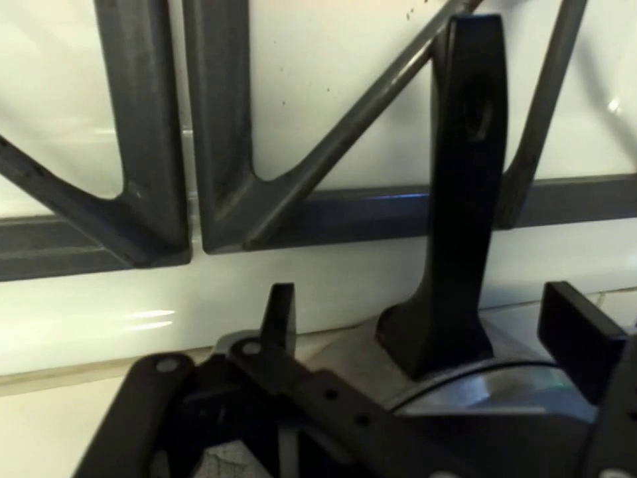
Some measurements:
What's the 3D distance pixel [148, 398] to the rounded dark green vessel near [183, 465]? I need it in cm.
not in the image

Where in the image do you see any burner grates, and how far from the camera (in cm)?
[359, 218], 18.6 cm

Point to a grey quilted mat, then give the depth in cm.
grey quilted mat not visible

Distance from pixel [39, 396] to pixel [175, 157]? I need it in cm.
10.9

